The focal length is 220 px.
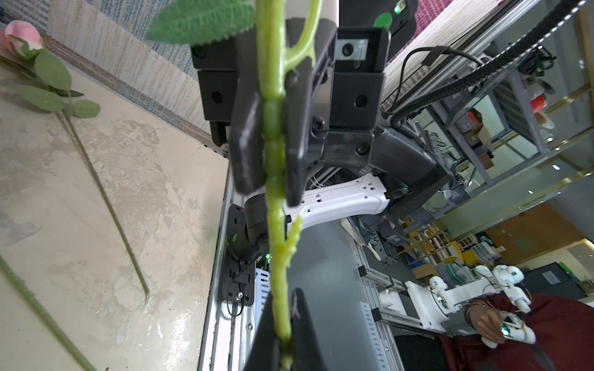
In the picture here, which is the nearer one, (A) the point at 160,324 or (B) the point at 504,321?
(A) the point at 160,324

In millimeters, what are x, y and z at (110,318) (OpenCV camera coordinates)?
(-230, 154, 264)

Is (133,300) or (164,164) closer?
(133,300)

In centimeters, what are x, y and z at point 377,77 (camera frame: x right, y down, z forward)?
(4.4, -5.6, 12.2)

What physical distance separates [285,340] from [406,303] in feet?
3.08

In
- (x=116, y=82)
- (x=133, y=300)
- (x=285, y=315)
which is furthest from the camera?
(x=116, y=82)

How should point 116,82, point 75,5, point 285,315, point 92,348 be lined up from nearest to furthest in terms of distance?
point 285,315, point 92,348, point 75,5, point 116,82

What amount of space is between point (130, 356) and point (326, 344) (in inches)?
14.22

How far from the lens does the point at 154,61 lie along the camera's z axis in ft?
1.53

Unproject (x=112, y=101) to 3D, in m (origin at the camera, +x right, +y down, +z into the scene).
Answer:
(-0.383, -0.164, 0.430)

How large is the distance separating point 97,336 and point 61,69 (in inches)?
15.08

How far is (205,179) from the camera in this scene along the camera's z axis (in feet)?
1.61

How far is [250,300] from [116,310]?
0.20m

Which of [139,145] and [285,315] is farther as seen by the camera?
[139,145]

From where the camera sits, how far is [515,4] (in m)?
0.48

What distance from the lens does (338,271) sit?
66.2 cm

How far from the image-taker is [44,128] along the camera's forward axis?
1.043 feet

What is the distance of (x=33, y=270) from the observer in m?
0.24

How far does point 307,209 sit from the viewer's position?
0.39 m

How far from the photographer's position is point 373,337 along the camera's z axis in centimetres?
60.4

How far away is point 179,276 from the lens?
1.135 ft

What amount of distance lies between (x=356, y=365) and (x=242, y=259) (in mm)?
351

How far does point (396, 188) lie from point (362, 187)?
0.195 feet
